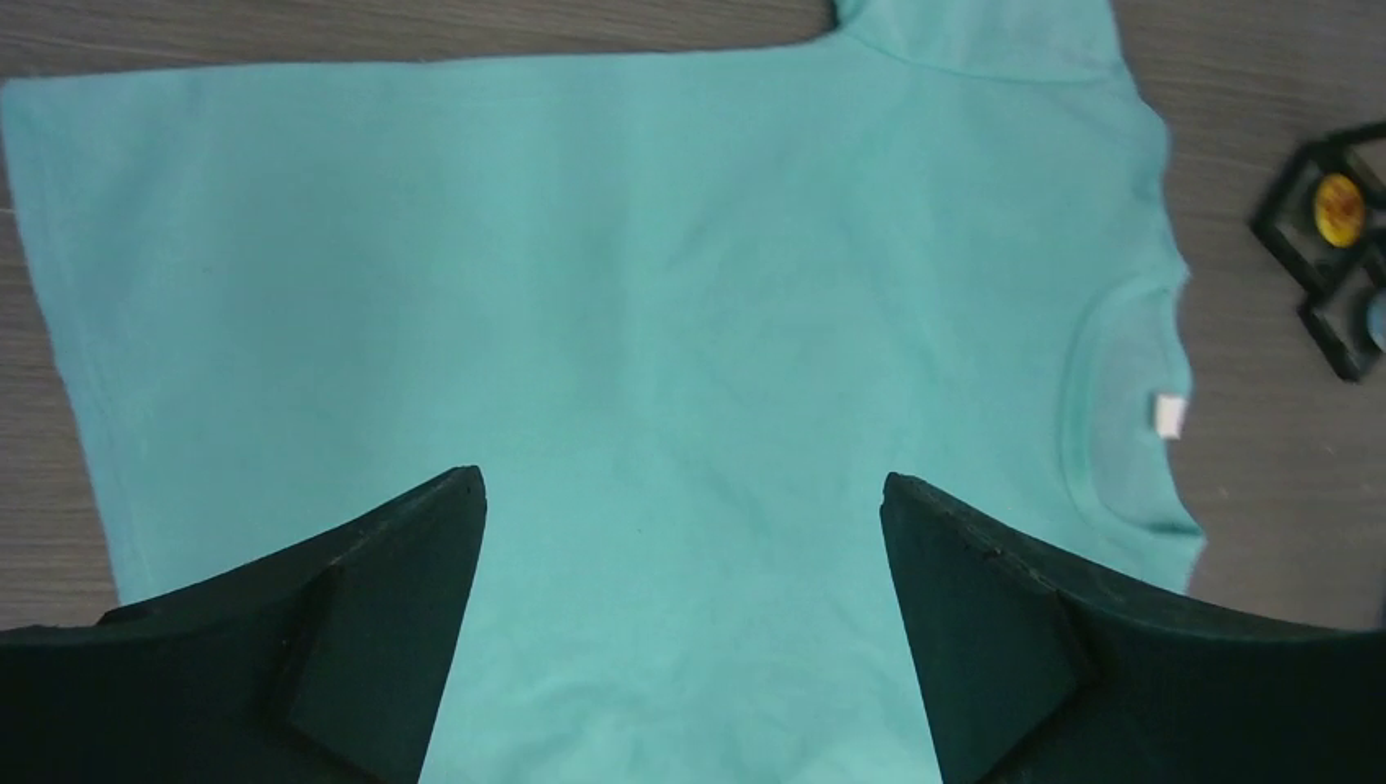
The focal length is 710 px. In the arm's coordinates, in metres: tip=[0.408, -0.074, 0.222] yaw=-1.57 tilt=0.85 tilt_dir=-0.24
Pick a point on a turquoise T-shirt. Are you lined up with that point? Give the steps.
Turquoise T-shirt: pixel (705, 285)
Where the gripper would land, going straight down: (573, 410)
Offset right in the picture: about 0.065 m
Offset up in the picture: about 0.063 m
Picture right, in the arm's axes = (cos(yaw), sin(yaw)) = (cos(-1.57), sin(-1.57)) = (0.001, -1.000)
Picture up, in the arm's axes = (-sin(yaw), cos(yaw)) = (1.000, 0.001)
Move = offset right * picture right + offset up * picture up = 0.065 * (0.001, -1.000) + 0.063 * (1.000, 0.001) = (0.063, -0.065) m
Goal = tip + move = (0.408, -0.074) + (0.063, -0.065) = (0.471, -0.139) m
Length of the move = sqrt(0.063^2 + (-0.065)^2) = 0.091 m
Lined up (within 0.02 m)? 0.091 >= 0.02, so no
